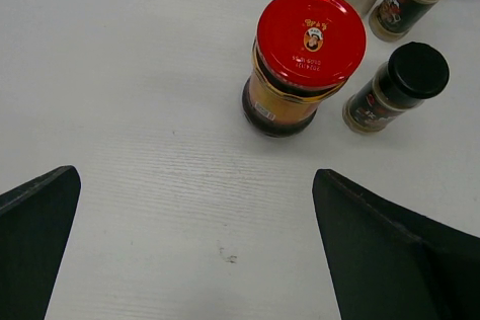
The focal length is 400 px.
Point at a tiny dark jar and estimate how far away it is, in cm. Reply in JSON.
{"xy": [413, 76], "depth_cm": 25.7}
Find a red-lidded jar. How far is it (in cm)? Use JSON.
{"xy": [310, 41], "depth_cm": 22.8}
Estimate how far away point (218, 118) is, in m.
0.357
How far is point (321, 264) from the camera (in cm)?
32.4
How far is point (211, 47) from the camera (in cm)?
37.5
